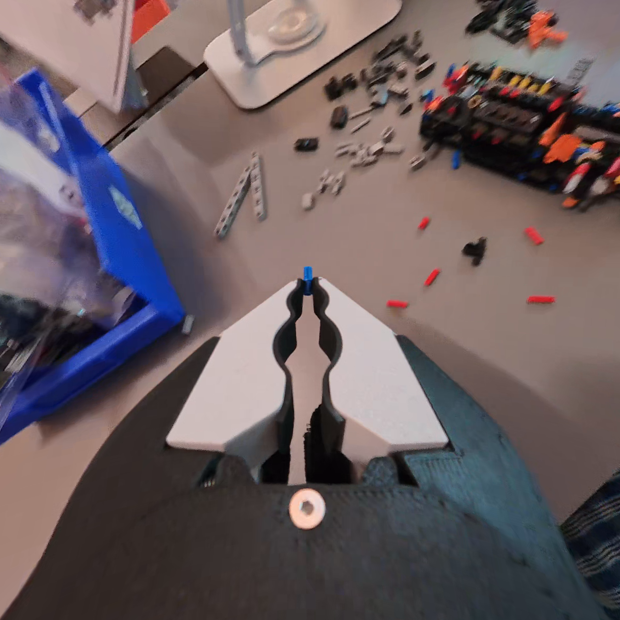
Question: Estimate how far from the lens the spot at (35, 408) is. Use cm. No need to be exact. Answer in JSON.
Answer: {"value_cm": 23}

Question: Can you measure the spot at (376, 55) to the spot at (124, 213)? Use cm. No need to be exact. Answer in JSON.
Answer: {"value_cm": 32}

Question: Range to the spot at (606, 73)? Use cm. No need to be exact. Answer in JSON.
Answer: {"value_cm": 26}

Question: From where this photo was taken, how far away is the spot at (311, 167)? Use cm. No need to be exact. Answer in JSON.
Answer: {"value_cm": 30}

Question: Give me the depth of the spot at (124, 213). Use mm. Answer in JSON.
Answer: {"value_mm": 280}

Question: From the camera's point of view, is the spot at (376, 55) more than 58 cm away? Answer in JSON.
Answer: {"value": false}

